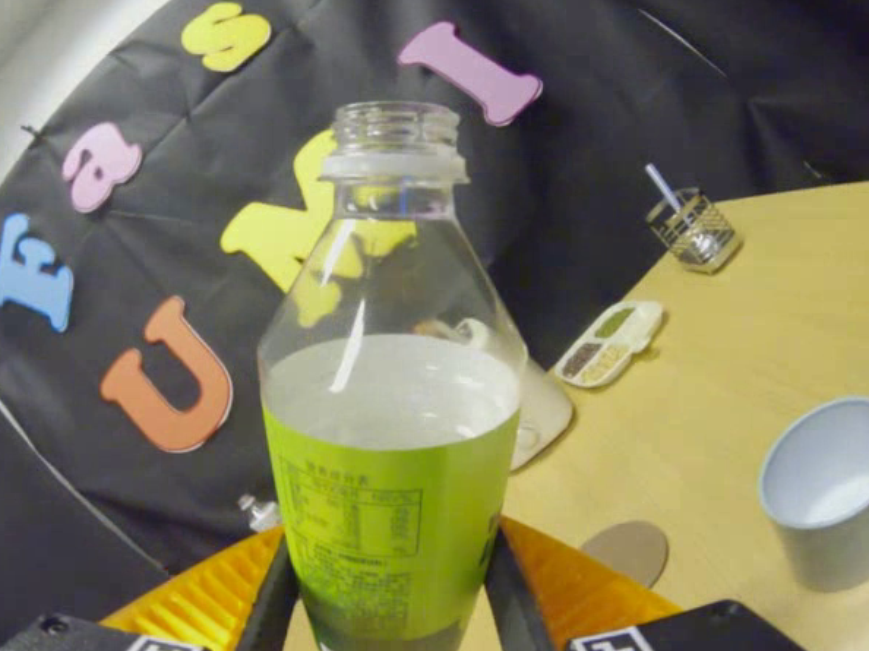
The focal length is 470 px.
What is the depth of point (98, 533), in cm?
79.2
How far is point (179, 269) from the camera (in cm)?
91.7
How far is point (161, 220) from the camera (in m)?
0.909
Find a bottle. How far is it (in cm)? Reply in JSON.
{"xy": [388, 378], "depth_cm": 9.2}
